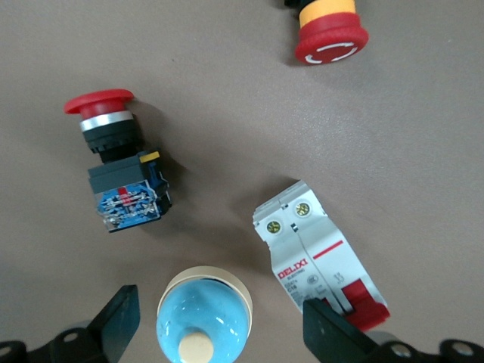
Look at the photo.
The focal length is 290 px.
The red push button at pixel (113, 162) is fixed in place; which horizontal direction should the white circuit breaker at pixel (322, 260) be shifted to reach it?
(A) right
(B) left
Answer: B
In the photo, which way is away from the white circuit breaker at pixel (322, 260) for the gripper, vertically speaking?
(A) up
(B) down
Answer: B
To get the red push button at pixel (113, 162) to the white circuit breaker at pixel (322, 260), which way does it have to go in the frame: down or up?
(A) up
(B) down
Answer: B
